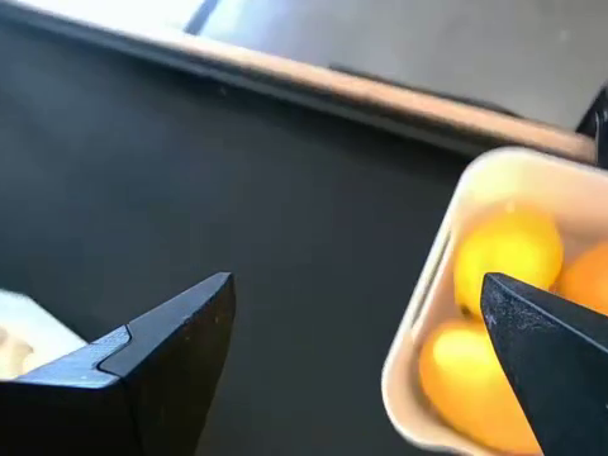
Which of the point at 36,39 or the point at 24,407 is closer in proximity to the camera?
the point at 24,407

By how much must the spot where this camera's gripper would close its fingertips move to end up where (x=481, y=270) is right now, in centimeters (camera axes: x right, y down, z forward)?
(7.2, 0.3, 9.4)

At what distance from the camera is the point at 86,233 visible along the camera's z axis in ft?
1.255

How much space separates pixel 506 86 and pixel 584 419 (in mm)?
1252

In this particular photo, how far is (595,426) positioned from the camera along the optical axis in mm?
66

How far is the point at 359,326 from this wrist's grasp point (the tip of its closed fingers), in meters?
0.174

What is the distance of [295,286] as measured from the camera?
298mm

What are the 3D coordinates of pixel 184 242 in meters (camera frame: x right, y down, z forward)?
(-0.097, 0.012, 0.343)

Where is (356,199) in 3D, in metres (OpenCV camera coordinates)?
(0.039, -0.021, 0.301)

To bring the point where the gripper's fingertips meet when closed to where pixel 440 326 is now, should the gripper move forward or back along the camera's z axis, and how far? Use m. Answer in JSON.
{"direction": "forward", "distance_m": 0.102}

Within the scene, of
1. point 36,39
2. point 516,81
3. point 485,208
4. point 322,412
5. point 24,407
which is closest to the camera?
point 24,407

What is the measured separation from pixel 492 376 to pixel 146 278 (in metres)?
0.271

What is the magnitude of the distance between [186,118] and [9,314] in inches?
8.17

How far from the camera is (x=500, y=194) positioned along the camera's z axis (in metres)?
0.208

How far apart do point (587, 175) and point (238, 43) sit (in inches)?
60.01

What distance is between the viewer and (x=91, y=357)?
66 mm

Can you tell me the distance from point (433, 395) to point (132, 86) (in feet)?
1.283

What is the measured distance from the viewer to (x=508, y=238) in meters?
0.202

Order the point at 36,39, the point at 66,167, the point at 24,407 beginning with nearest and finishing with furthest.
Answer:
the point at 24,407 < the point at 66,167 < the point at 36,39

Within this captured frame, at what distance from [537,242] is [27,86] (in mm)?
536

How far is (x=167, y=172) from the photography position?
0.370 m

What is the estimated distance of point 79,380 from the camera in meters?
0.059

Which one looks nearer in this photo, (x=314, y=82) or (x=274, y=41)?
(x=314, y=82)

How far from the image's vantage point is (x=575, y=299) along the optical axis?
0.651ft

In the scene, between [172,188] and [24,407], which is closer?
[24,407]

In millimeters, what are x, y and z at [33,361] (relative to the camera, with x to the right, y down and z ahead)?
(-205, 102, 325)

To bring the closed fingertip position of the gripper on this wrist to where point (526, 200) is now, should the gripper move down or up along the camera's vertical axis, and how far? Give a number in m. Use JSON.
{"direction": "up", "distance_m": 0.033}
